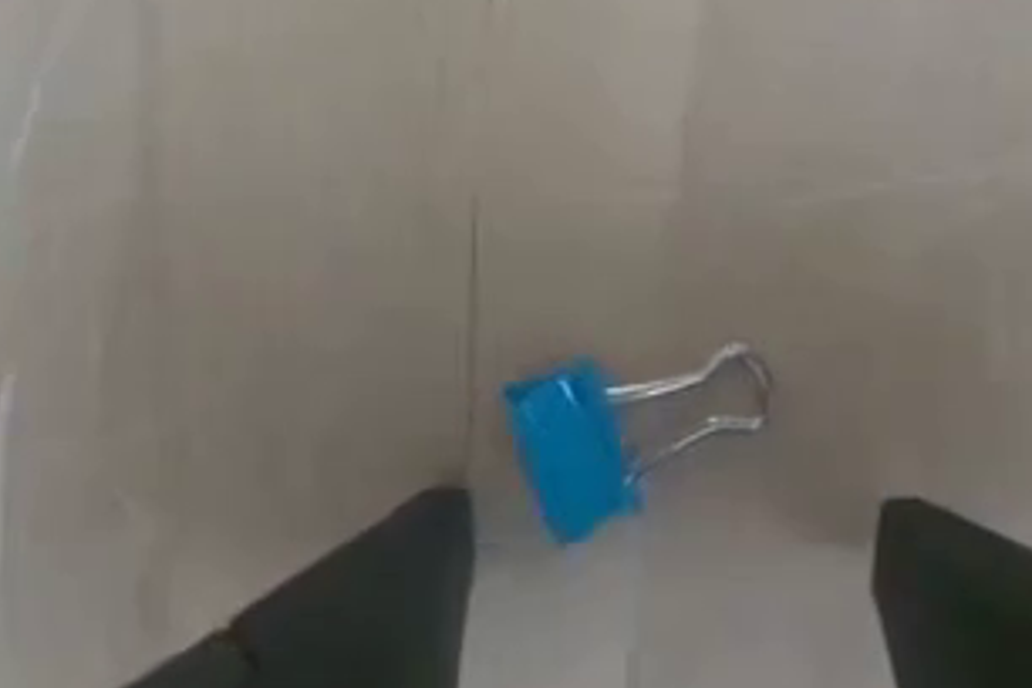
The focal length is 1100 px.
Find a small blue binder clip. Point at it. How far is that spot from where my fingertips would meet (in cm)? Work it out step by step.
Where the fingertips would meet: at (667, 581), depth: about 10.9 cm
Small blue binder clip: at (585, 467), depth: about 10.1 cm
Forward = object depth - fingertip depth = 10.1 - 10.9 = -0.8 cm
Right of the fingertips: about -0.8 cm
Down from the fingertips: about -1.2 cm
Total distance = sqrt(forward^2 + right^2 + down^2) = sqrt((-0.8)^2 + (-0.8)^2 + (-1.2)^2) = 1.6 cm
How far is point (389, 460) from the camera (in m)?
0.10
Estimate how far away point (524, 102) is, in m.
0.09
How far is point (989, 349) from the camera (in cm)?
10.3
